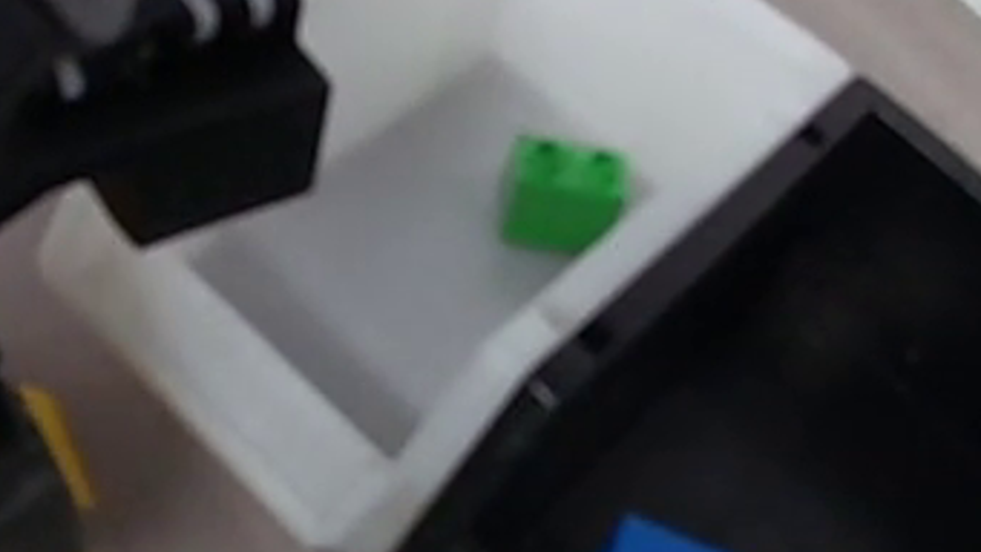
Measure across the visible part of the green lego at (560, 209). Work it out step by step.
Real size ≈ 3.3 cm
Opposite edges: (549, 254), (578, 146)
Size in the image = √((578 − 549)² + (254 − 146)²) = 112 px
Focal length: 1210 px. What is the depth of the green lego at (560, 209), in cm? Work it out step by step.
Depth = focal length × real size ÷ size in the image = 1210 × 3.3 ÷ 112 = 35.7 cm
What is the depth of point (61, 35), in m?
0.119
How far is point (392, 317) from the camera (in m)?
0.335
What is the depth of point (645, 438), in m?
0.322
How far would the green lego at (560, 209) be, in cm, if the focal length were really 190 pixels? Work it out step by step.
Depth = focal length × real size ÷ size in the image = 190 × 3.3 ÷ 112 = 5.6 cm
